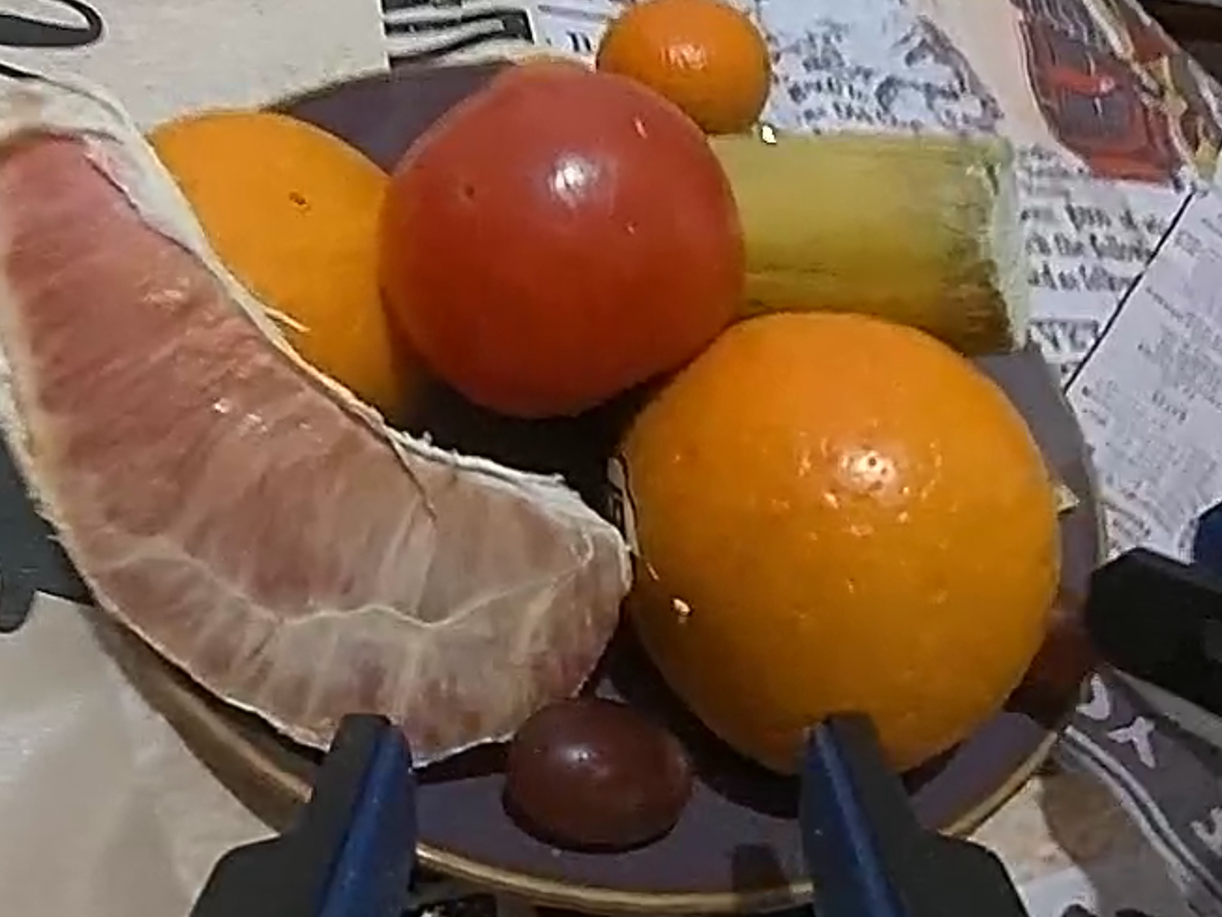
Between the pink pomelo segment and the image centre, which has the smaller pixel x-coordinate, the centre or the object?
the object
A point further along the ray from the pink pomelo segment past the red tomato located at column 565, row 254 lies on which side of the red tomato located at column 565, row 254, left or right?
right
